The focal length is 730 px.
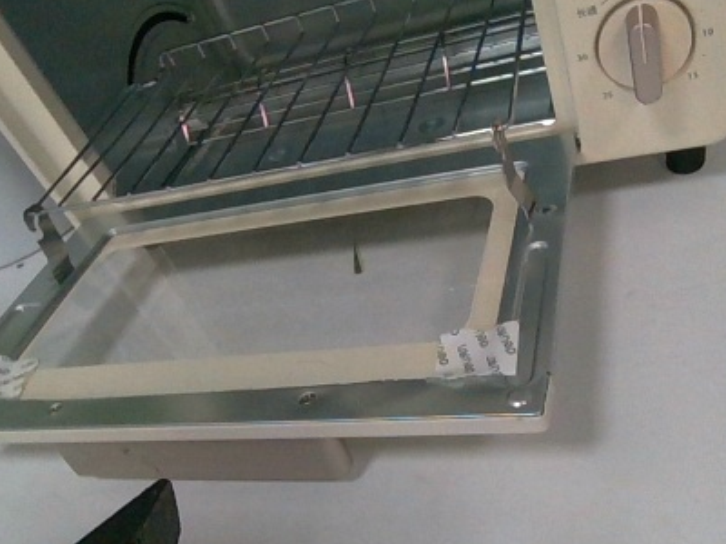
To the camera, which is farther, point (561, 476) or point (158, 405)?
point (158, 405)

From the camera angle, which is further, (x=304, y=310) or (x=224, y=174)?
(x=224, y=174)

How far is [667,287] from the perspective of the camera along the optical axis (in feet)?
0.95

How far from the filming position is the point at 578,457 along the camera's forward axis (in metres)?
0.24

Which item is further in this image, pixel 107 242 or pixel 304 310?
pixel 107 242

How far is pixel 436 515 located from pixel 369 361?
59 millimetres

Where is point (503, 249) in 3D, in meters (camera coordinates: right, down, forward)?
(0.054, -0.009, 0.278)

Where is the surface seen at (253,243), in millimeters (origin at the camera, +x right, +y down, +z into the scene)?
(-62, -15, 420)

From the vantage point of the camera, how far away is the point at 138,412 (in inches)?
10.88

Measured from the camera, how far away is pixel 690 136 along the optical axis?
305 millimetres

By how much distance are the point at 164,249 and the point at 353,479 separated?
0.774 ft

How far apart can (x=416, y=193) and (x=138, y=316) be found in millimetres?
174

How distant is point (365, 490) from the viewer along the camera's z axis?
0.26 metres

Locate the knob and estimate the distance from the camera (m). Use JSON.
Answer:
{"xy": [643, 42], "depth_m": 0.271}

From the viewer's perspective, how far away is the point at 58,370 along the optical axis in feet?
1.06

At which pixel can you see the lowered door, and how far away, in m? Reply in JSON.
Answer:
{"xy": [255, 392], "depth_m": 0.264}

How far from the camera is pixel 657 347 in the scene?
268 mm

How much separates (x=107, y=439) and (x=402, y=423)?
0.400ft

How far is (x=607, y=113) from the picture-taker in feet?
1.00
